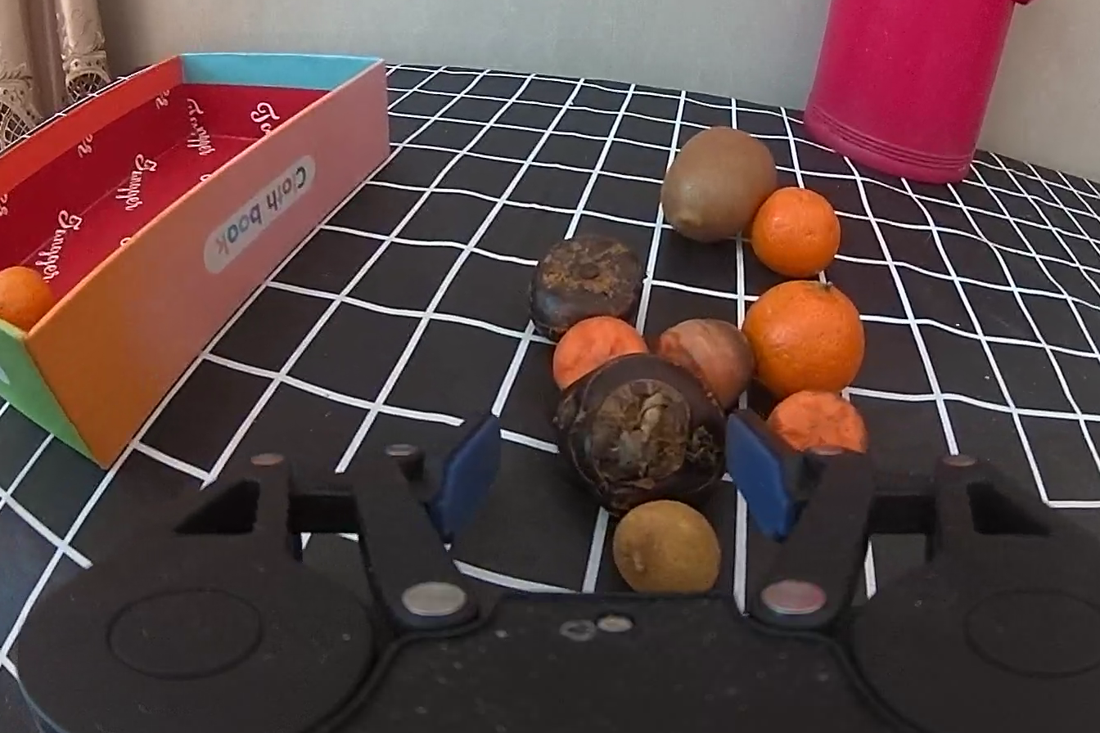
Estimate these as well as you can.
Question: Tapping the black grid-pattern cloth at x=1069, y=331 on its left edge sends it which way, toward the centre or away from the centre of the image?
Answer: away from the centre

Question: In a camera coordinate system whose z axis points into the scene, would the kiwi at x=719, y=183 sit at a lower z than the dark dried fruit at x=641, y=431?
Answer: no

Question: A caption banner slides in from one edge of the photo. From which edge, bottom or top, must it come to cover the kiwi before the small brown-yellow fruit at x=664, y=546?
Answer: top

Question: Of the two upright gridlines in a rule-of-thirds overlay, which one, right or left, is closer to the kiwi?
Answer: right

